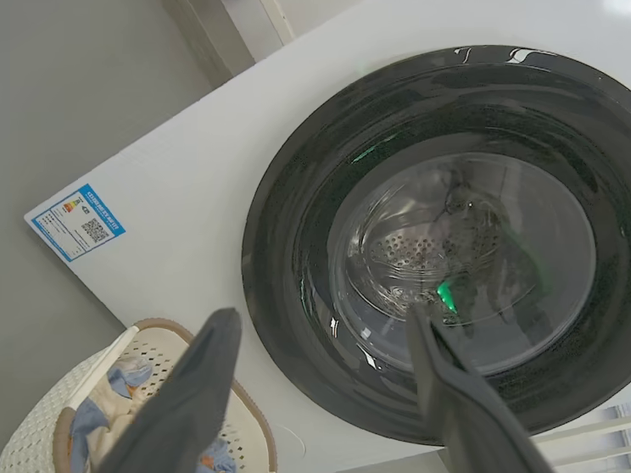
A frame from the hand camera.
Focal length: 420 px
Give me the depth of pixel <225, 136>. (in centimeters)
41.4 cm
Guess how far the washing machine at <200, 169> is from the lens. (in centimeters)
43.5 cm
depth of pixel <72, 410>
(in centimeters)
36.4 cm
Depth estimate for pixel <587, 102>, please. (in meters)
0.330 m
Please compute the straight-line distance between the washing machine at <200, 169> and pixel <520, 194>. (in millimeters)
328 mm
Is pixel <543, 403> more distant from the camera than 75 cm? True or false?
False
